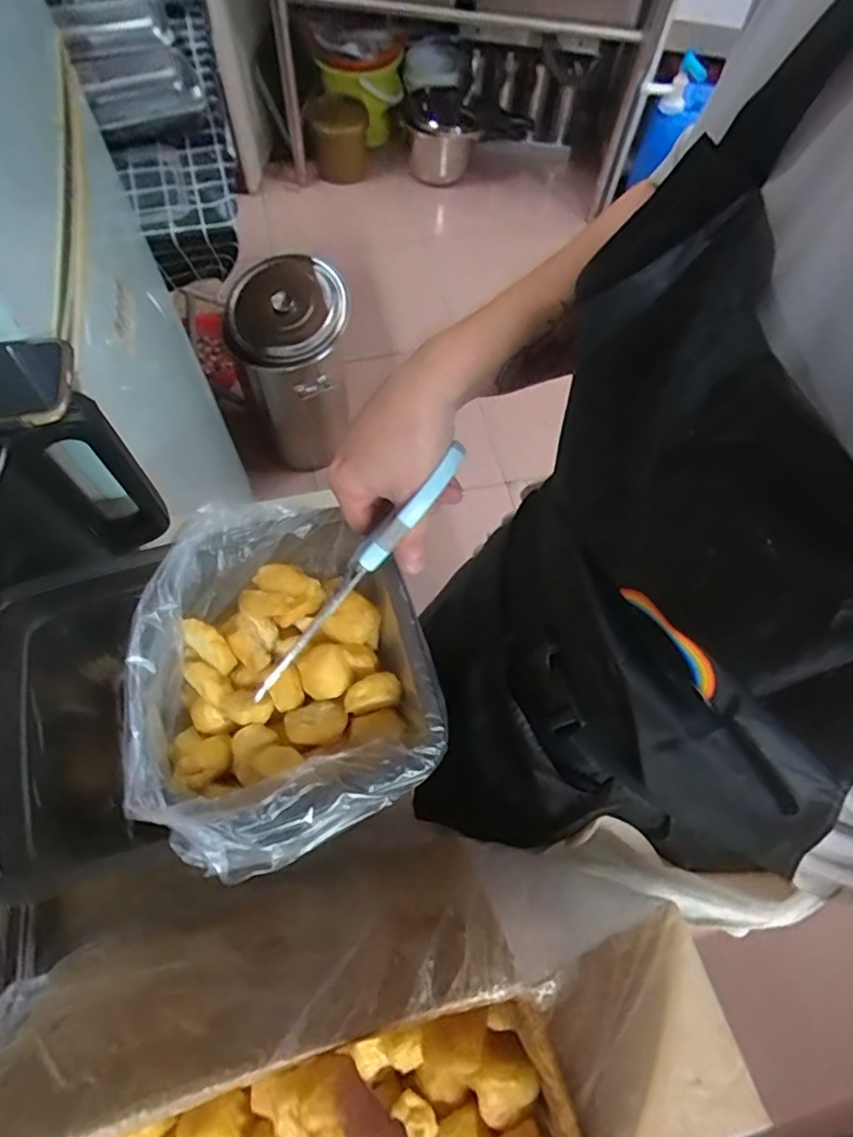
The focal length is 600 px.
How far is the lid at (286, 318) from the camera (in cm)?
129.1
